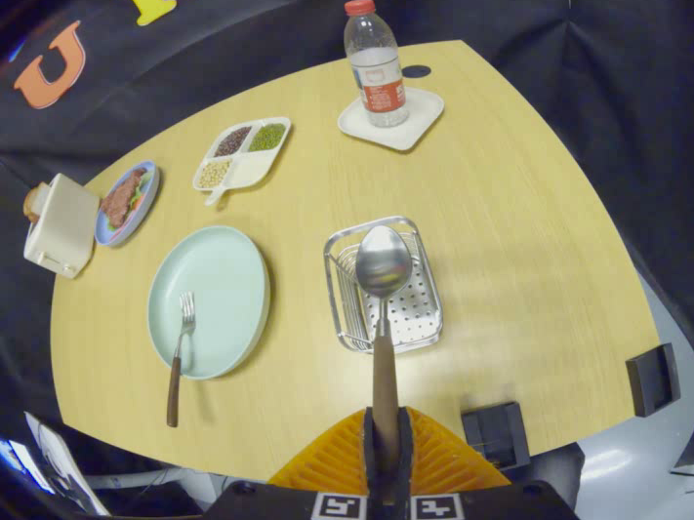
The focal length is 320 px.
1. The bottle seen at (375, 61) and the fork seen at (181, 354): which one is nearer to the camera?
bottle
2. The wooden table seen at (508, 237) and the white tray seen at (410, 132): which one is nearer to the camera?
wooden table
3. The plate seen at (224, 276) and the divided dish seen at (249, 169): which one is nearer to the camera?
plate
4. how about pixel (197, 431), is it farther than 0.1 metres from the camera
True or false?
True.
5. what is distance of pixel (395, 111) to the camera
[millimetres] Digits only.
373
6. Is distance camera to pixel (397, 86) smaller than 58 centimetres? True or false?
True.
